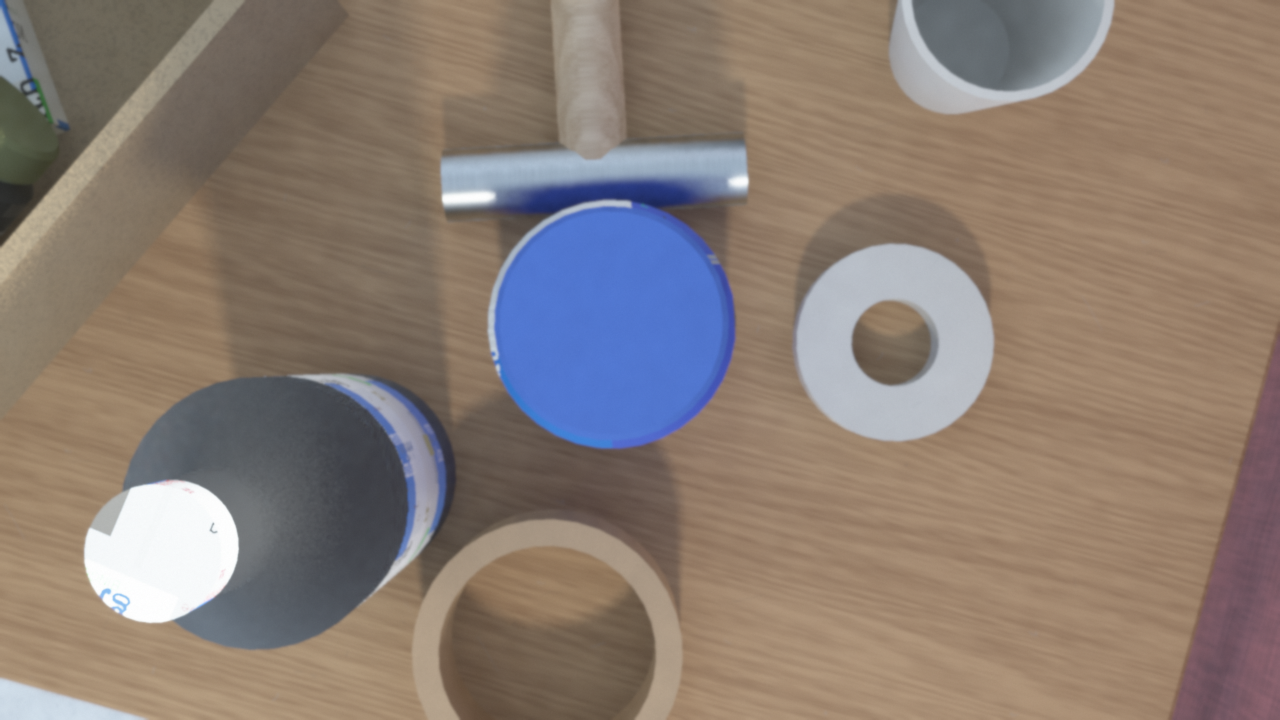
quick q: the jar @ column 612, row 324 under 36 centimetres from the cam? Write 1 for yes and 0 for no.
0

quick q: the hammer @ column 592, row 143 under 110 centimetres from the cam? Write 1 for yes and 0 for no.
1

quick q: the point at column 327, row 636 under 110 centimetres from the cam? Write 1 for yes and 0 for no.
1

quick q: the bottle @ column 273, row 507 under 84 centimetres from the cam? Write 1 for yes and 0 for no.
1

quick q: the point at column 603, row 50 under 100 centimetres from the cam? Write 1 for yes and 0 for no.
1

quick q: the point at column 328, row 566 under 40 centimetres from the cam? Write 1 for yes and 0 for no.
0

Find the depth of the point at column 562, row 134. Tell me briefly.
Around 70.9 centimetres.

